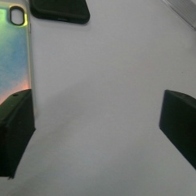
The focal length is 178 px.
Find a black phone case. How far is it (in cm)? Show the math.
Position in the image: (60, 10)
Edge pixels: (31, 12), (88, 12)
Size in pixels = 88 - 31 = 57 px
True size ~ 7.4 cm
Distance from the camera = focal length * true size / size in pixels = 178 * 7.4 / 57 = 23.1 cm
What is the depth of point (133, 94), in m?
0.208
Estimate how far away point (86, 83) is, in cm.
19.2
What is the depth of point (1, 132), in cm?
6.5
